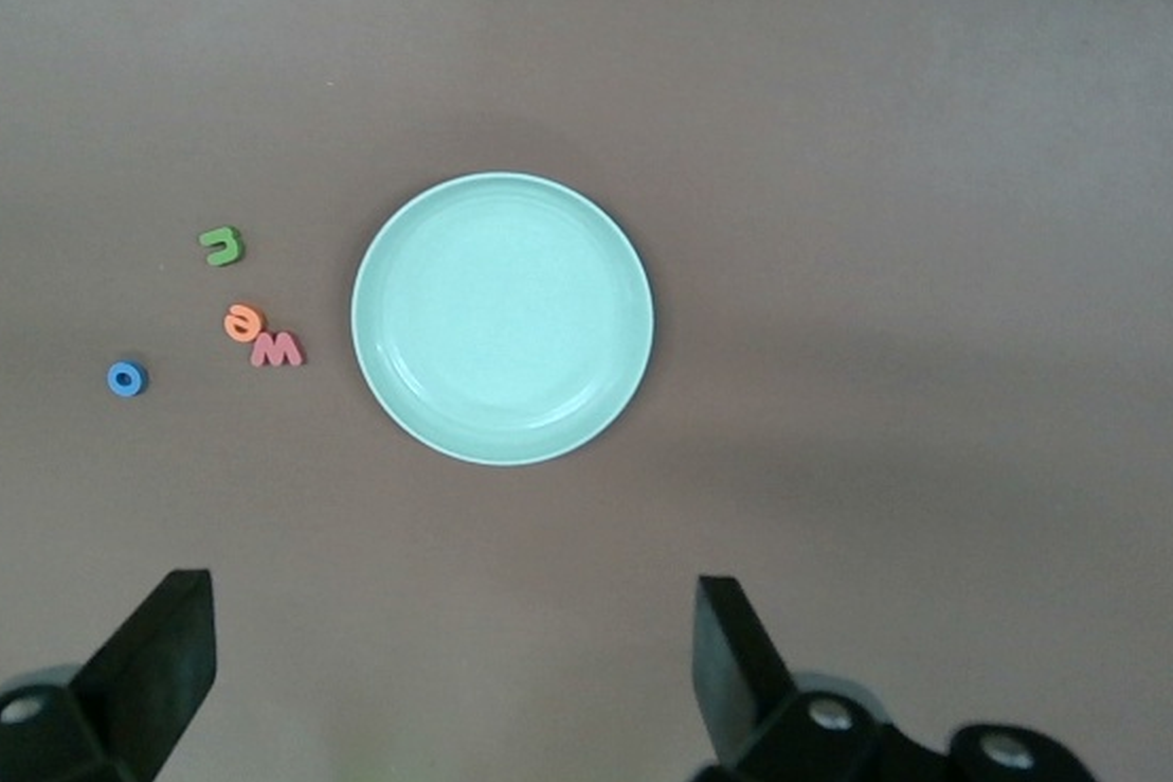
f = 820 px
- distance from camera to the pale mint plate seen at [502, 297]: 0.559 meters.
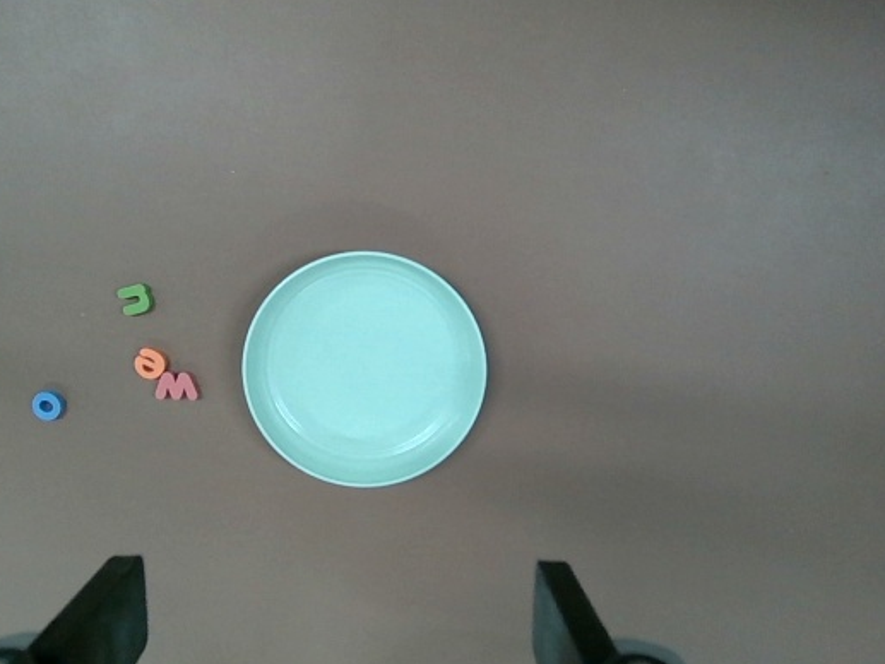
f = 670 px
- distance from camera to the pale mint plate seen at [363, 370]: 0.562 meters.
